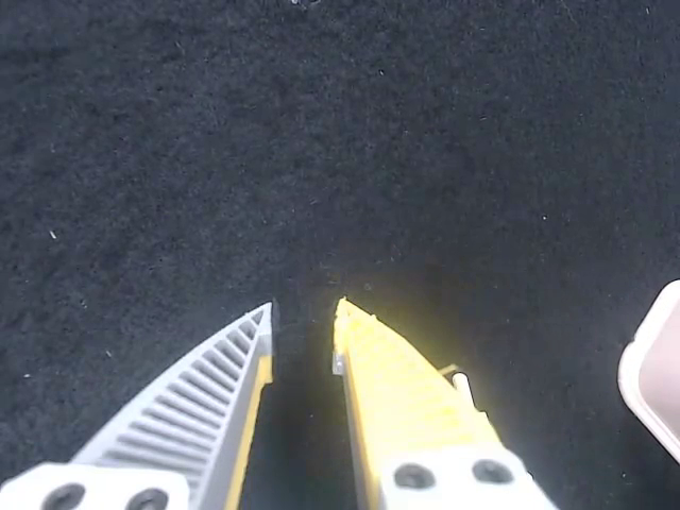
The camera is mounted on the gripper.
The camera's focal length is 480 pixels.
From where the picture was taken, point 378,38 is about 19.8 cm away.
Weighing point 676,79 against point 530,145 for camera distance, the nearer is point 530,145.
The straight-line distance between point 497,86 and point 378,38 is 5.9 cm.
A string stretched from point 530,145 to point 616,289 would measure 7.8 cm.
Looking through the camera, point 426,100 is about 20.2 cm away.
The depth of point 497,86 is 21.5 cm.
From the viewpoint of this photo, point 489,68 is 21.5 cm away.
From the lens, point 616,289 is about 22.3 cm away.
